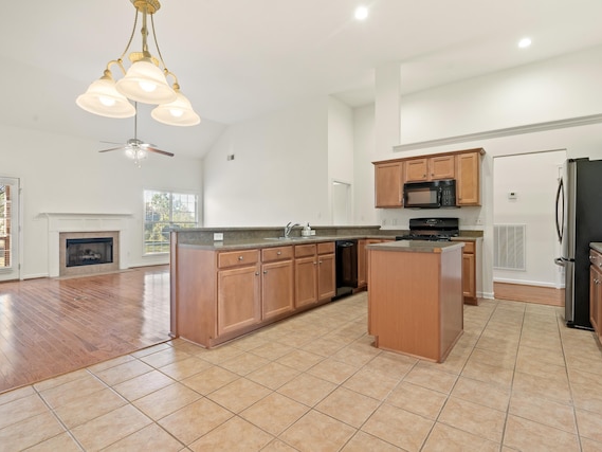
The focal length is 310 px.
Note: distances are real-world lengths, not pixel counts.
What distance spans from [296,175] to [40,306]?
487 cm

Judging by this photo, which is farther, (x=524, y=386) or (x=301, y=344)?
(x=301, y=344)

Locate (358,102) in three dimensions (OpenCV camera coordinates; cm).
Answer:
(125, -269, 675)

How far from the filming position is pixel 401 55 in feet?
16.2

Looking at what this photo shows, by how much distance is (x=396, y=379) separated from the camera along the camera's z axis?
7.17ft

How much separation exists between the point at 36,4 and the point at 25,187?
161 inches

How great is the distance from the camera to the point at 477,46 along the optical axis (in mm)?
4531

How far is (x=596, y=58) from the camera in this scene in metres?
4.47

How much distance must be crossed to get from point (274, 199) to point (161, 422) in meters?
5.95

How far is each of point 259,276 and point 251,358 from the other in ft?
2.72

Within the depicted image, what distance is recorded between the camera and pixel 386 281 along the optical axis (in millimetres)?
2658

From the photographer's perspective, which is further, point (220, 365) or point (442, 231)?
point (442, 231)

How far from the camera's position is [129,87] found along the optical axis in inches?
97.1

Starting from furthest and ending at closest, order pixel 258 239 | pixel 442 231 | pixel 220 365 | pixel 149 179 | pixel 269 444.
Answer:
pixel 149 179, pixel 442 231, pixel 258 239, pixel 220 365, pixel 269 444

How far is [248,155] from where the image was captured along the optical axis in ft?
26.5

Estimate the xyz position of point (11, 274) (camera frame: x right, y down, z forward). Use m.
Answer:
(-5.75, 0.97, 6.40)

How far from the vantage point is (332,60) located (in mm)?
5145

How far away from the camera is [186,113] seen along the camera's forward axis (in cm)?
304

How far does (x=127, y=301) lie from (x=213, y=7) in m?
4.09

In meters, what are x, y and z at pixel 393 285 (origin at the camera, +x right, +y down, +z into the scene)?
(0.78, 0.50, 2.62)

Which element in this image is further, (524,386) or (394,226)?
(394,226)

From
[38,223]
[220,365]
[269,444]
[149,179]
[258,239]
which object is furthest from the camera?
[149,179]

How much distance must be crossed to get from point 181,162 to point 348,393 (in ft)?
28.0
